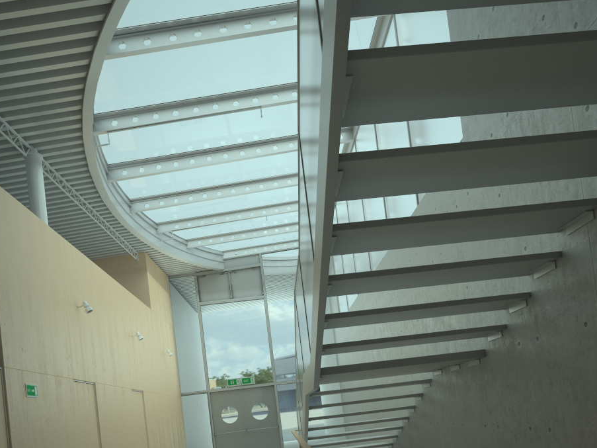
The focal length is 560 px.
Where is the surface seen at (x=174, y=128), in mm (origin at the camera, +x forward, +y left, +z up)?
(9849, 1977, 1438)

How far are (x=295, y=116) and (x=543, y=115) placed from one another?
6644 mm

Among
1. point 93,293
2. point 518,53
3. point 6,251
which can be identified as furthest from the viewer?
point 93,293

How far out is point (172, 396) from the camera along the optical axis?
14.5m

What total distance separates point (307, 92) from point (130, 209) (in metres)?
9.59

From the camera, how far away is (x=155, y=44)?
296 inches

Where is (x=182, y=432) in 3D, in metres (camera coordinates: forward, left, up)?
(15.13, 3.33, -5.76)

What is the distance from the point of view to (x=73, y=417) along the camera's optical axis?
7.31 meters

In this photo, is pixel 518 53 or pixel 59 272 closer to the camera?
pixel 518 53

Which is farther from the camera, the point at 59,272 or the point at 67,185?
the point at 67,185

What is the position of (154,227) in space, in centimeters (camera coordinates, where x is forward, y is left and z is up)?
(1382, 339, -11)

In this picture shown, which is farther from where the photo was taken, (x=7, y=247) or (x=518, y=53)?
(x=7, y=247)

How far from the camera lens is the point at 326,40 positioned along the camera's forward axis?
2.36 metres

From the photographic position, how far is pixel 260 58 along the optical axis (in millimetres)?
8538

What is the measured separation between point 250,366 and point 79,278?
27.5ft

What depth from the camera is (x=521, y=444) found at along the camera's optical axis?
4.16 meters

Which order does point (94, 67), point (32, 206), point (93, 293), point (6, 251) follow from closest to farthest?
point (6, 251), point (94, 67), point (32, 206), point (93, 293)

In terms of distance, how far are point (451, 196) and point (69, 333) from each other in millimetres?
5454

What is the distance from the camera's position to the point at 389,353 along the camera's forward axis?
890 cm

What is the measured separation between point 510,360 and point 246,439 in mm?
12752

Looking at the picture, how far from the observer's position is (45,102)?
755 centimetres

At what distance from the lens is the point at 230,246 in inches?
667

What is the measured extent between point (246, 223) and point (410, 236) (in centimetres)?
1194
